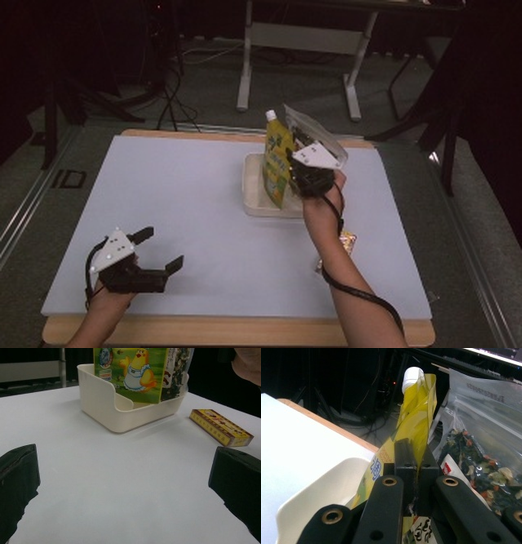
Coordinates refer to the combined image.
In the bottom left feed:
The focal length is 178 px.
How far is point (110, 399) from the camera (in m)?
0.30
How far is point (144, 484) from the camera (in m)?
0.24
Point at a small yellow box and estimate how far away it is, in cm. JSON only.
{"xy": [219, 426], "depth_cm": 35.8}
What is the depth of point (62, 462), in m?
0.26
